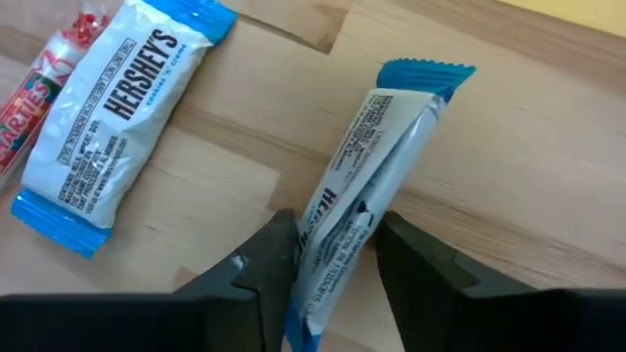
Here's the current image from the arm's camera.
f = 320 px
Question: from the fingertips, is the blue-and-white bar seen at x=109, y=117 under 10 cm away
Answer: Yes.

